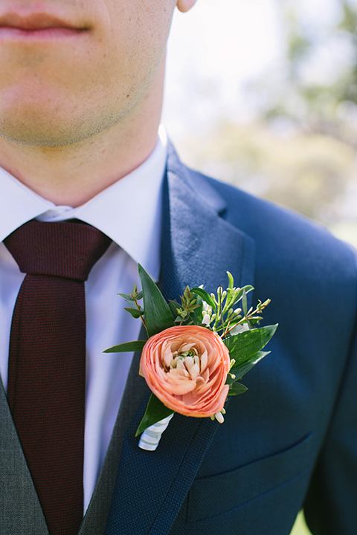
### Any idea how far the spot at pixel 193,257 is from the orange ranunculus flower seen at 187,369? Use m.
around 0.120 metres

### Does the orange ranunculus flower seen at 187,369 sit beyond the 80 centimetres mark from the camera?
no

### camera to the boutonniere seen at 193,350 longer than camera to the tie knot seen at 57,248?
no

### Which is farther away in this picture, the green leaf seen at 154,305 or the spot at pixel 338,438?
the spot at pixel 338,438

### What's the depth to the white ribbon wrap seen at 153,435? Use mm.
around 405 millimetres

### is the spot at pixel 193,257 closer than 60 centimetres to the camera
yes

